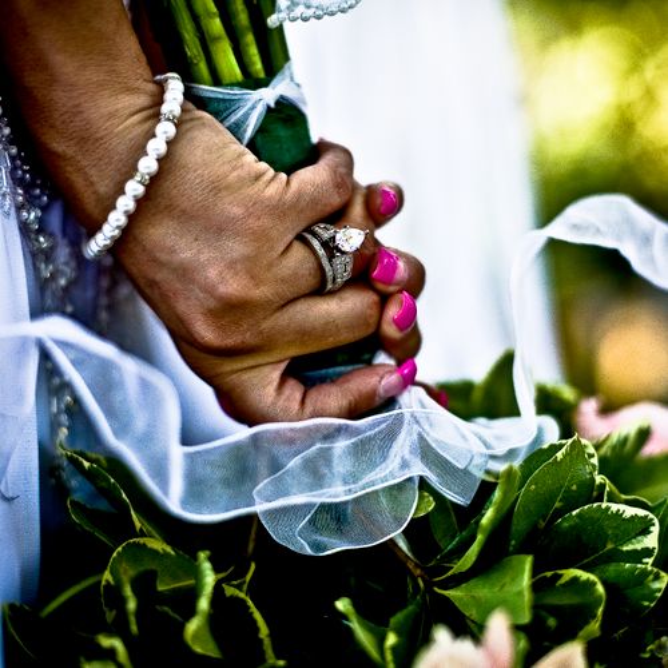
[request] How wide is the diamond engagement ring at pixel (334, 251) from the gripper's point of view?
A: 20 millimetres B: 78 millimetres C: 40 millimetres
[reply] A: 20 millimetres
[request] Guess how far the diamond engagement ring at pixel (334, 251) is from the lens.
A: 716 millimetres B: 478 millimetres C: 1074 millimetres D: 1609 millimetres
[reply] B: 478 millimetres
